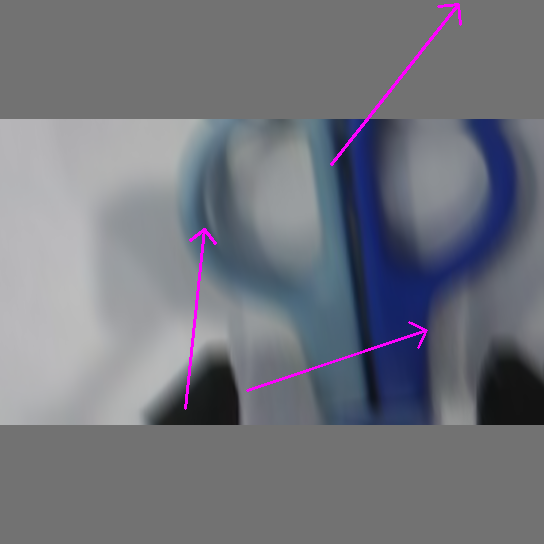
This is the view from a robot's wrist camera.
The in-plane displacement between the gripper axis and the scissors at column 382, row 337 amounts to 4 millimeters right and 7 millimeters up.
